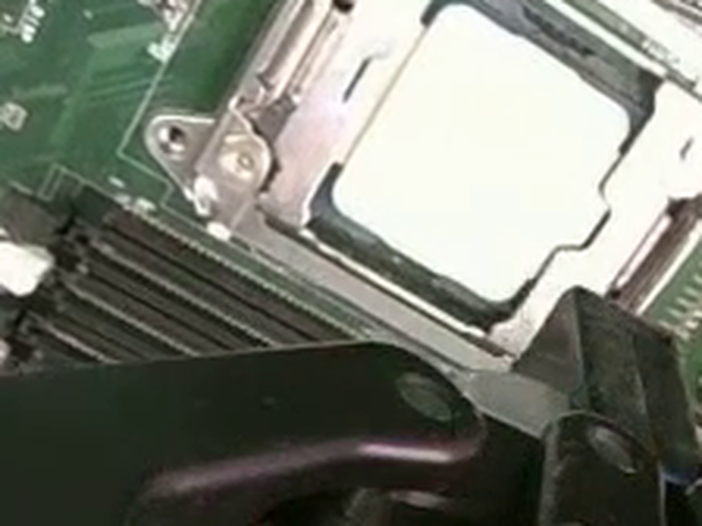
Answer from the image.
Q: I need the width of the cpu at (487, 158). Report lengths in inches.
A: about 1.7 inches
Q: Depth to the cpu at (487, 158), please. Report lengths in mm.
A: about 220 millimeters
